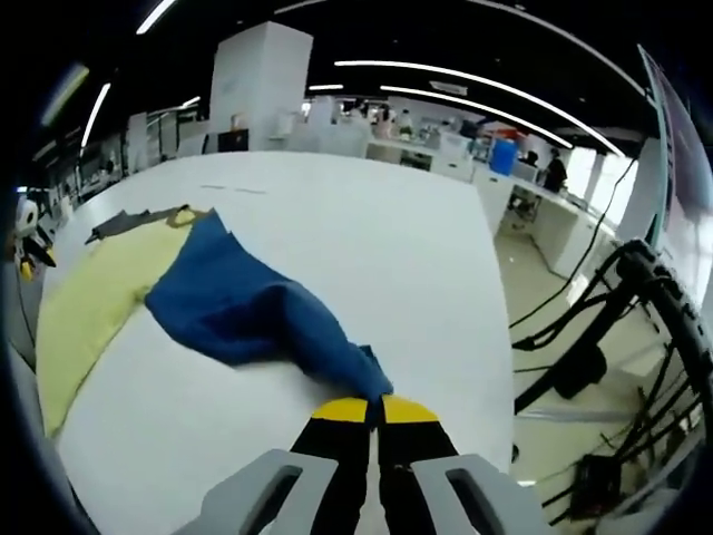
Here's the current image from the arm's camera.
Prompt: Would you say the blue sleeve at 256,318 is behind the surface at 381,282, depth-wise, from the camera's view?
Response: No

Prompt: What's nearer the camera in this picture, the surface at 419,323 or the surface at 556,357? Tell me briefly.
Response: Looks like the surface at 419,323.

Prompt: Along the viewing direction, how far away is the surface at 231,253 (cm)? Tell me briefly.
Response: Around 25.4cm.

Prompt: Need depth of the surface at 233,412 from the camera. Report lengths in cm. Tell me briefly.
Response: Depth: 11.9cm.

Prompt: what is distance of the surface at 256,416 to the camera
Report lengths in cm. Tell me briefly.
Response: Somewhere near 12.1cm.

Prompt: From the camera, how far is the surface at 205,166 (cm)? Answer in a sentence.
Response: I'd estimate 75.3cm.

